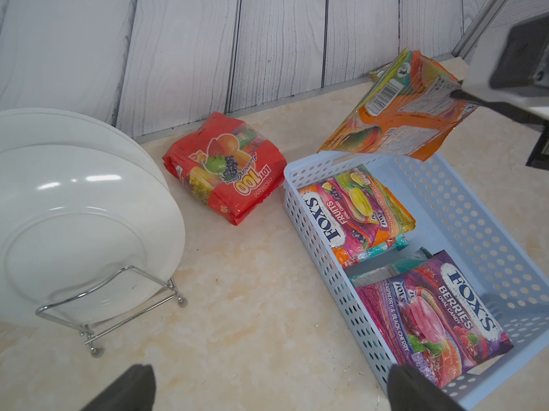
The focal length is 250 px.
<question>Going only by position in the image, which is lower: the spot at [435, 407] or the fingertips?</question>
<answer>the spot at [435, 407]</answer>
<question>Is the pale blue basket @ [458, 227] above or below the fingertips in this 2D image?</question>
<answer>above</answer>
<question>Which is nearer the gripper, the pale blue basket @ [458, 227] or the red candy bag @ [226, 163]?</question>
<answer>the red candy bag</answer>
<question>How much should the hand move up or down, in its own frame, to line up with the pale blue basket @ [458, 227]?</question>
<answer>down by 9.1 cm</answer>
